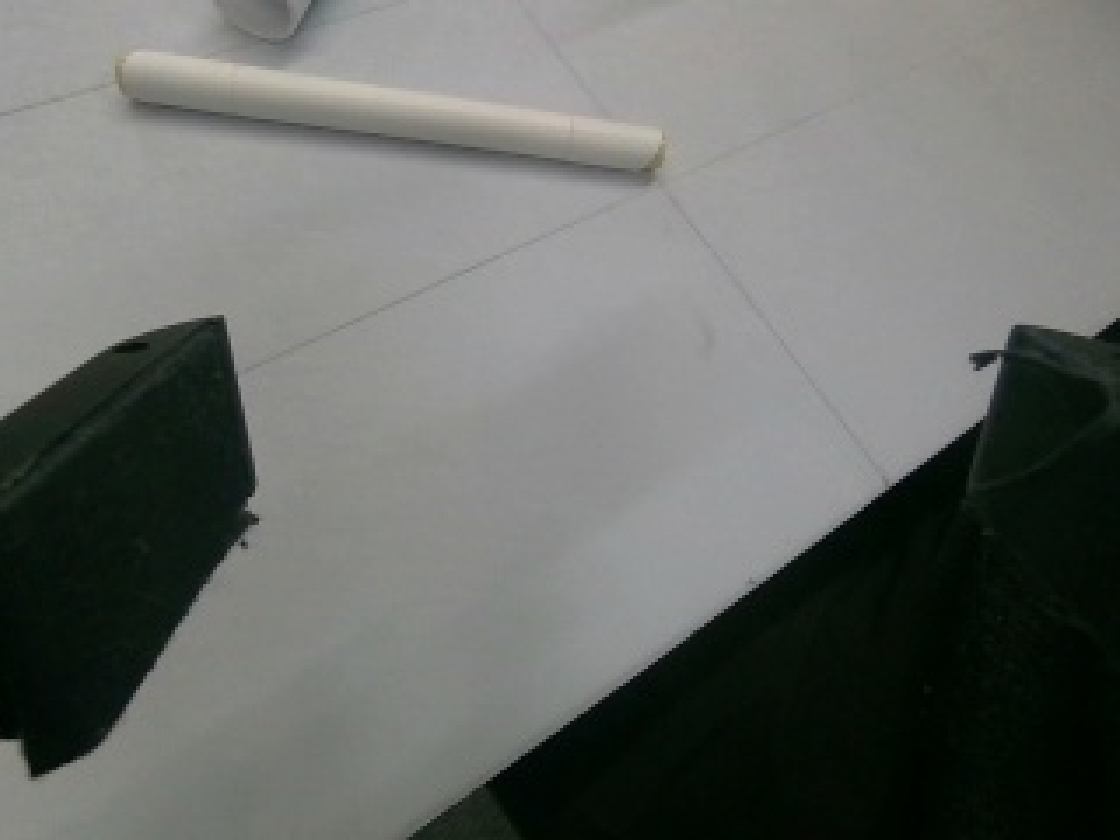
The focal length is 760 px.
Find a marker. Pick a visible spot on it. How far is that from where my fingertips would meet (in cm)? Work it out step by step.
Where the fingertips would meet: at (593, 387), depth: about 10.8 cm
Marker: at (390, 113), depth: about 20.5 cm
Ahead = object depth - fingertip depth = 20.5 - 10.8 = 9.7 cm
Right of the fingertips: about -5.1 cm
Down from the fingertips: about -7.9 cm
Distance = sqrt(ahead^2 + right^2 + down^2) = sqrt(9.7^2 + (-5.1)^2 + (-7.9)^2) = 13.5 cm
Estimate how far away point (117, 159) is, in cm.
19.3
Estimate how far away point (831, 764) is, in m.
0.23
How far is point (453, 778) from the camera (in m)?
0.15
